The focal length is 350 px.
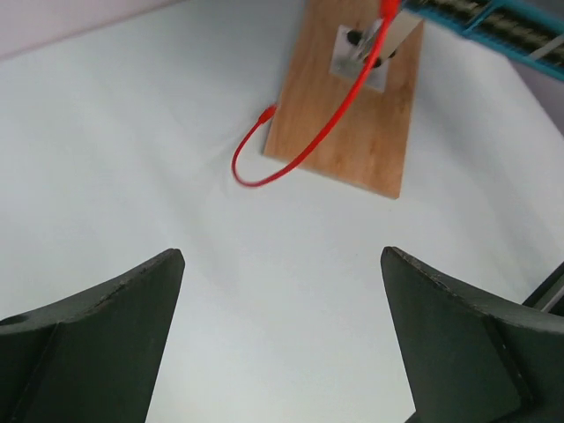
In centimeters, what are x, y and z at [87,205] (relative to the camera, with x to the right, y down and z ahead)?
(-24.5, -1.1, 42.4)

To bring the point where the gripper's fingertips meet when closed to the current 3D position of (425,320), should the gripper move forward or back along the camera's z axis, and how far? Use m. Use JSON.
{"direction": "back", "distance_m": 0.046}

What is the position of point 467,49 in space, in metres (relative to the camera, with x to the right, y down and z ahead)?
(0.353, -0.318, 0.659)

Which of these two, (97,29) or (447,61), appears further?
(447,61)

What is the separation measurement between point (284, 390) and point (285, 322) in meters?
0.083

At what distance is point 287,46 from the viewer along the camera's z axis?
551 millimetres

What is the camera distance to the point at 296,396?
0.439 metres

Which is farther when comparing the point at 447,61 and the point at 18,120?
the point at 447,61

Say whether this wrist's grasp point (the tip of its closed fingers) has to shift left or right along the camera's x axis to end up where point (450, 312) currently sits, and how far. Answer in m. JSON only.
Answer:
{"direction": "right", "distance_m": 0.044}

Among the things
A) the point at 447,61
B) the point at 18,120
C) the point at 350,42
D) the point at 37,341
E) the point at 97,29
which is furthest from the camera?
the point at 447,61

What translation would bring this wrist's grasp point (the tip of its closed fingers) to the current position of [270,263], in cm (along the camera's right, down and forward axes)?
(-1.7, 4.8, 31.8)

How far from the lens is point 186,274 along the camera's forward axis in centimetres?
43.6

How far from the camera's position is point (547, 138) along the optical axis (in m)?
0.665

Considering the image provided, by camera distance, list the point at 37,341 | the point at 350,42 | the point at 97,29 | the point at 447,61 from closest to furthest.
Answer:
the point at 37,341 → the point at 97,29 → the point at 350,42 → the point at 447,61

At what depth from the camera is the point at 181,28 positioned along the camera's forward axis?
51.1 centimetres

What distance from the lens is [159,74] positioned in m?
0.486

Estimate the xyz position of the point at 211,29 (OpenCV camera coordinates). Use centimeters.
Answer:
(-11.3, -28.2, 52.2)

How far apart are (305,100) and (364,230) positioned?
21.7 centimetres

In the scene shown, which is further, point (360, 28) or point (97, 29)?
point (360, 28)

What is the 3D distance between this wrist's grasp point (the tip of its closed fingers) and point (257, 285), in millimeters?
319

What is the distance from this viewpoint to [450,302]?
0.287 feet

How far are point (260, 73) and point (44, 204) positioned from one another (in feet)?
1.132

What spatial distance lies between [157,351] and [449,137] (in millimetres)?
611

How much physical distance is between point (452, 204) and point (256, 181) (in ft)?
1.089

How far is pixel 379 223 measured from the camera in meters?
0.525

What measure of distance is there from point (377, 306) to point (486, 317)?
0.445 metres

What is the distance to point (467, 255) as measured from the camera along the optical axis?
0.556 meters
